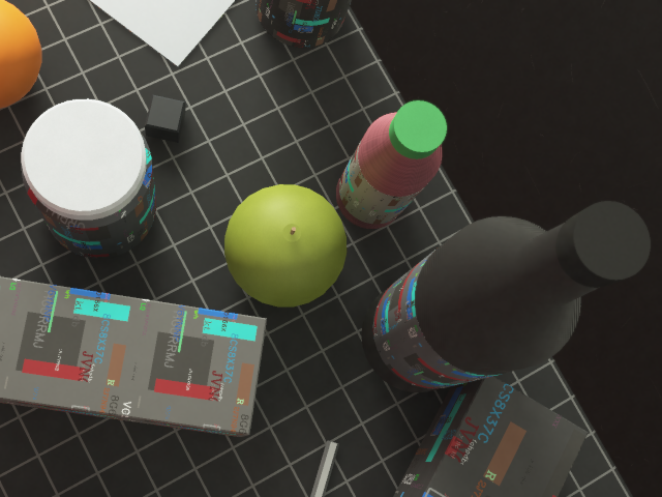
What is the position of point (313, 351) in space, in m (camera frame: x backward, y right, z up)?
(-0.624, -0.012, -0.069)

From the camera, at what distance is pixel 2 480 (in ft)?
1.89

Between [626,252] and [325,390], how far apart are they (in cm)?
31.0

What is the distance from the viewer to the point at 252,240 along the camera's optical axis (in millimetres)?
565

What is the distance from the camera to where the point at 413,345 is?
509 millimetres

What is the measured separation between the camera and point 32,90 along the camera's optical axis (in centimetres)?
63.2

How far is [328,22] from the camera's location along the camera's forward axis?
2.074 feet

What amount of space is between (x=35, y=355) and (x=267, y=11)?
0.28 meters

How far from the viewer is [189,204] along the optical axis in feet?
2.07

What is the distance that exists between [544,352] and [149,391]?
8.50 inches

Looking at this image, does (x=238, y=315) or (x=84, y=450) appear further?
(x=84, y=450)

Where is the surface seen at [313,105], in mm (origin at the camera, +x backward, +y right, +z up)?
(-661, -12, 102)

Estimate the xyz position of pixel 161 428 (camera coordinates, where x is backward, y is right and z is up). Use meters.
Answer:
(-0.598, -0.109, -0.116)

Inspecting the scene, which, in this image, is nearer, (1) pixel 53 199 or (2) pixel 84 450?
(1) pixel 53 199

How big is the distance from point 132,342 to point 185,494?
0.13 meters

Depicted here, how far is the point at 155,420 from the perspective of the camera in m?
0.51

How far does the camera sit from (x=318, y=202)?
0.58 metres

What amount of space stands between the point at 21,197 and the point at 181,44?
0.15m

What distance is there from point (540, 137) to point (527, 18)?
0.16 metres

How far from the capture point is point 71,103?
519 mm
